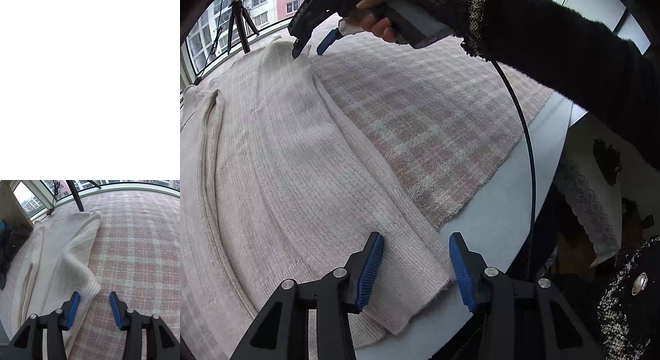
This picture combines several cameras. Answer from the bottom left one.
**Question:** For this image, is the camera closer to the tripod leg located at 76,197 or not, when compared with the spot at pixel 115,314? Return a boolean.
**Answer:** False

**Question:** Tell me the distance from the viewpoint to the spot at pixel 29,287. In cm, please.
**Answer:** 20.0 cm

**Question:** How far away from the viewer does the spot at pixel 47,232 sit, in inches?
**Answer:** 11.6 in

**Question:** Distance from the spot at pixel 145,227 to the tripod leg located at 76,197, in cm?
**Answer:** 20.8 cm

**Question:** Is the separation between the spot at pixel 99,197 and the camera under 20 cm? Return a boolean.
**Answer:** False

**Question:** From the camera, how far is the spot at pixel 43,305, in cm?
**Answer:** 17.3 cm

